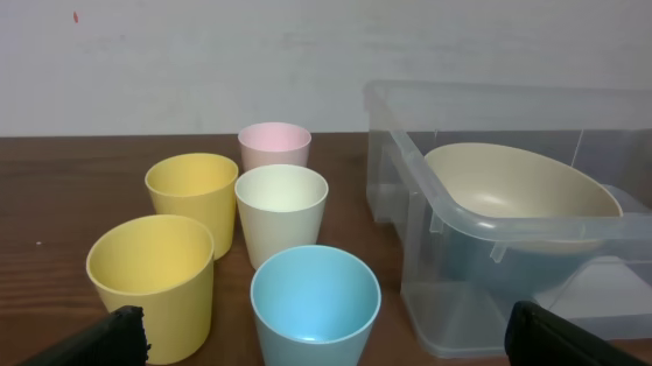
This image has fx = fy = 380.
**Question:** Find the depth of the point at (x=4, y=75). Use m. Format: JSON
**Answer:** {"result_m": 0.510}

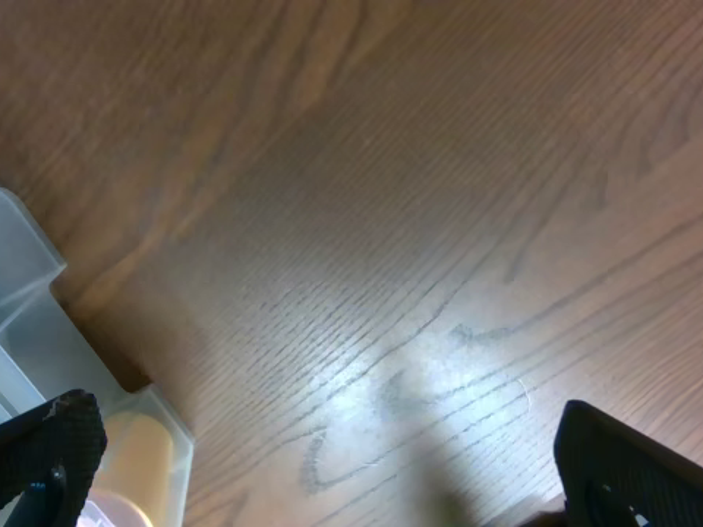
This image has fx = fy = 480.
**Question:** Find the depth of the point at (x=82, y=107). Use m. Format: JSON
**Answer:** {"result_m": 0.272}

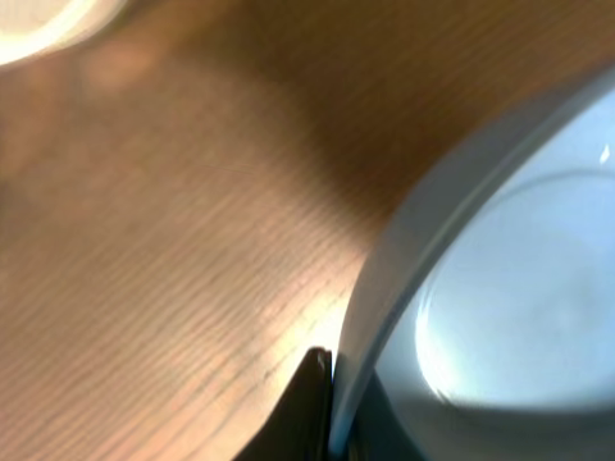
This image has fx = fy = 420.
**Question:** Find the depth of the point at (x=338, y=234). Use m. Format: JSON
**Answer:** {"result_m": 0.184}

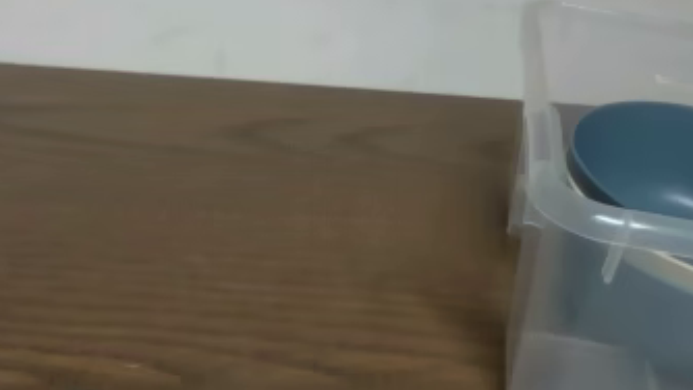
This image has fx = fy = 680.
**Question:** Find the depth of the point at (x=94, y=339). Use m. Format: JSON
**Answer:** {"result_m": 0.341}

